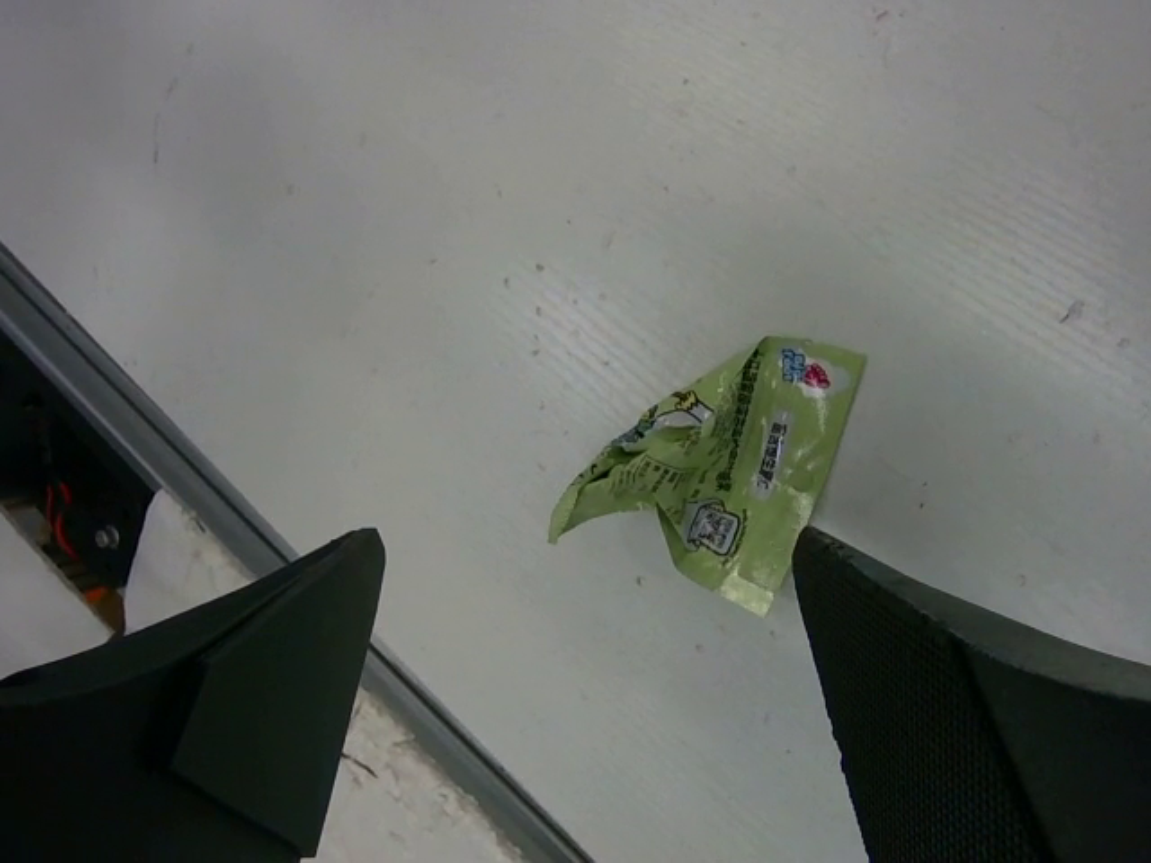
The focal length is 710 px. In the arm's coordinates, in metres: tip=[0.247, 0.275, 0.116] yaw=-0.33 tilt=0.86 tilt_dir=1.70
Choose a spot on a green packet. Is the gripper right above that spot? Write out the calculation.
Green packet: pixel (732, 453)
Where the gripper would land: (707, 469)
Offset right in the picture ≈ 0.005 m
Offset up in the picture ≈ 0.004 m
Picture right, in the arm's axes = (cos(yaw), sin(yaw)) = (cos(-0.33), sin(-0.33)) = (0.946, -0.324)
Picture up, in the arm's axes = (-sin(yaw), cos(yaw)) = (0.324, 0.946)
Move = offset right × picture right + offset up × picture up = 0.005 × (0.946, -0.324) + 0.004 × (0.324, 0.946) = (0.006, 0.002) m
New position = tip + move = (0.247, 0.275) + (0.006, 0.002) = (0.253, 0.277) m
Distance to move = √(0.006² + 0.002²) = 0.006 m
Lined up (within 0.02 m)? 0.006 < 0.02, so yes
